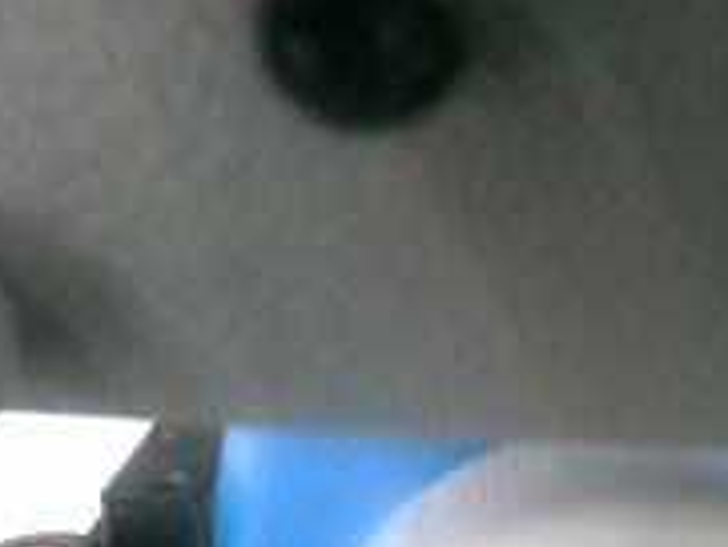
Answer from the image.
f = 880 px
The range from the camera to point [625, 540] is 6.3 cm.
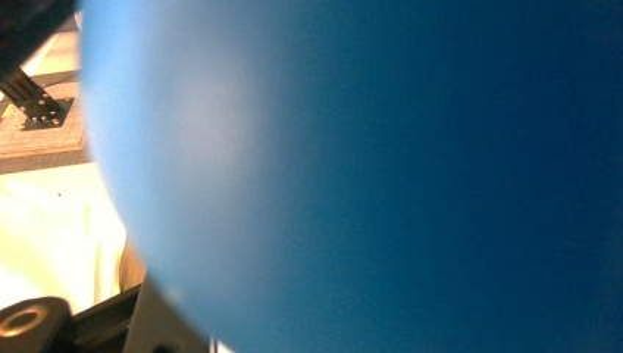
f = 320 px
The range from the camera to point [122, 281] is 37.6 cm.
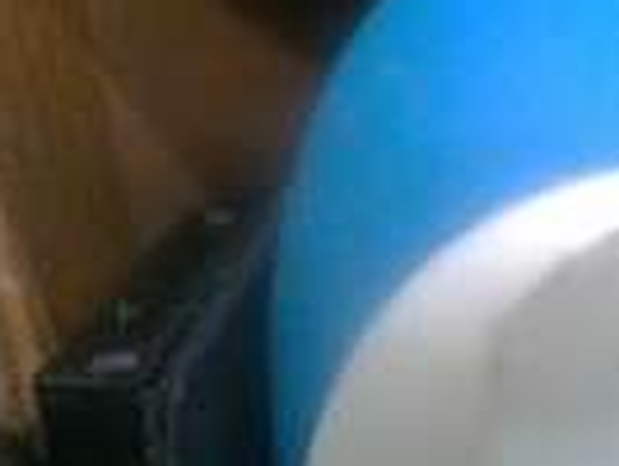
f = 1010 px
The range from the camera to point [2, 132] is 8.6 cm.
